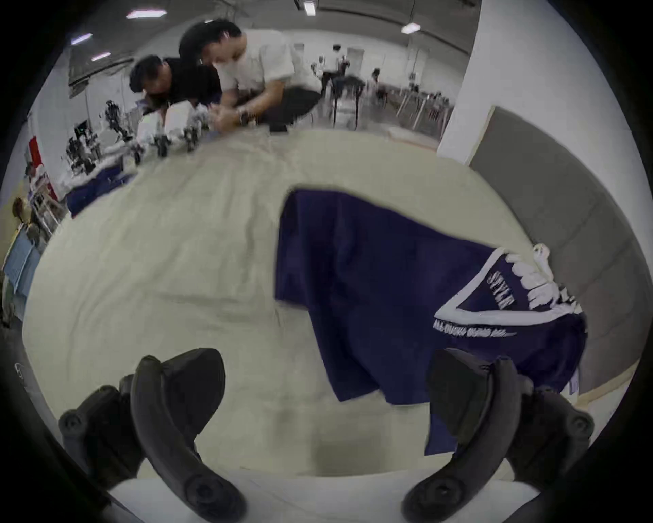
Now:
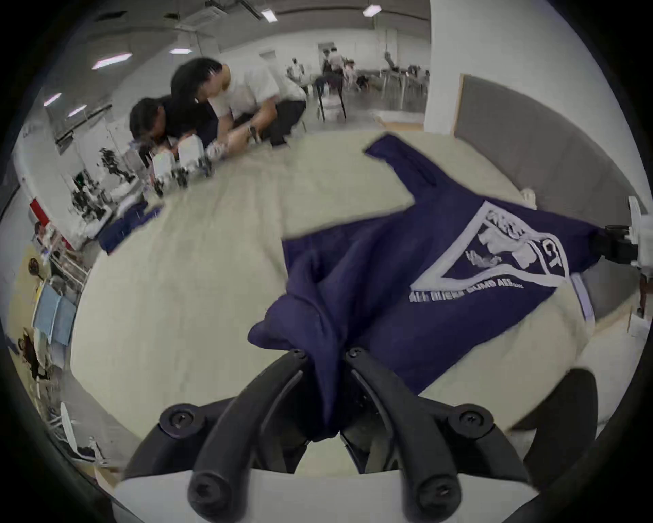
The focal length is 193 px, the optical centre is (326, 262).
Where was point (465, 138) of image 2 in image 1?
[482, 173]
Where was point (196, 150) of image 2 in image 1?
[185, 118]
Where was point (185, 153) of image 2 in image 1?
[172, 119]
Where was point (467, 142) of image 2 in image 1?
[483, 178]
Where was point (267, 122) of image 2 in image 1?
[269, 104]
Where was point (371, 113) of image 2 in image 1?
[383, 126]
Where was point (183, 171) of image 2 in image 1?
[166, 140]
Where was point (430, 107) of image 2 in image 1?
[449, 132]
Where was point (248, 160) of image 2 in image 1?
[238, 141]
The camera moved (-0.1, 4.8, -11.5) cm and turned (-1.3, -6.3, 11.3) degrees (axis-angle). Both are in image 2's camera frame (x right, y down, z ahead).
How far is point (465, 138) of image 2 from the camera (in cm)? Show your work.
Match in image 1: (482, 173)
Lens distortion: too large to triangulate
Depth ~ 69.3 cm
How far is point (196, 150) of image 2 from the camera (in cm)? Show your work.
Match in image 1: (185, 118)
Lens distortion: too large to triangulate
Depth ~ 58.8 cm
